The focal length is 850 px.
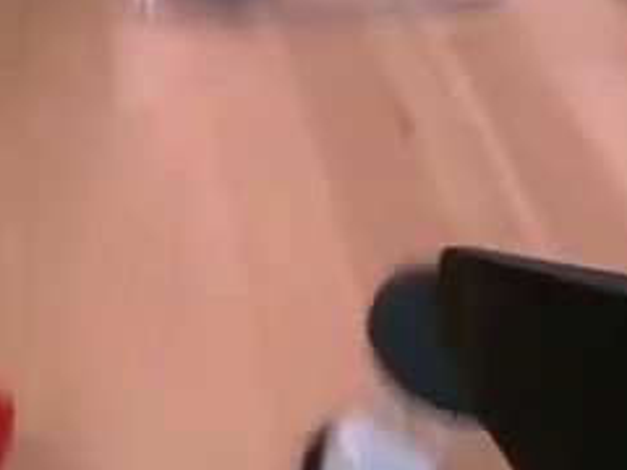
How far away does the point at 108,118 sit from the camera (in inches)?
15.99

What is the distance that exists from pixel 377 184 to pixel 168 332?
13.1 cm

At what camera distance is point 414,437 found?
26.0 centimetres

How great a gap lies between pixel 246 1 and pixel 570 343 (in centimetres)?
42.8

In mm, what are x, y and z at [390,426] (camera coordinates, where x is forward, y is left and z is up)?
(266, -20, -55)

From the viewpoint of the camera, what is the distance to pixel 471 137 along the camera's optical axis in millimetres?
449

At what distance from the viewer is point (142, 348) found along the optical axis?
330 millimetres

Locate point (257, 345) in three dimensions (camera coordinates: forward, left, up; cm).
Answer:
(34.3, 2.3, -4.3)

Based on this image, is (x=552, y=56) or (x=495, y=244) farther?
(x=552, y=56)

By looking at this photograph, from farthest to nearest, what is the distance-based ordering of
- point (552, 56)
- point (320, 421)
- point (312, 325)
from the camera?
1. point (552, 56)
2. point (312, 325)
3. point (320, 421)

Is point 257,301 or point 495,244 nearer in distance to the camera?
point 257,301

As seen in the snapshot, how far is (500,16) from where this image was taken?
0.522m

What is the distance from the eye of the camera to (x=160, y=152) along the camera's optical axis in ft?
1.305

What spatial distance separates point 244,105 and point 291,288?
0.113 m

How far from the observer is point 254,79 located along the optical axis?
0.445 m

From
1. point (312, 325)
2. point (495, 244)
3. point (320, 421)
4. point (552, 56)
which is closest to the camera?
point (320, 421)

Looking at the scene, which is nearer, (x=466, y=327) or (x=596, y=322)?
(x=596, y=322)

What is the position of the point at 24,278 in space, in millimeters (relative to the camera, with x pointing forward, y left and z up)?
(337, 118, -19)

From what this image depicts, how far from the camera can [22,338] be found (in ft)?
1.050

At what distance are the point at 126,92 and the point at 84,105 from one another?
0.077ft

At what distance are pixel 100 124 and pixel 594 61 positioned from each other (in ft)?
0.923

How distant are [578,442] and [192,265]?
0.281m

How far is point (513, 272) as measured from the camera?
0.319 ft
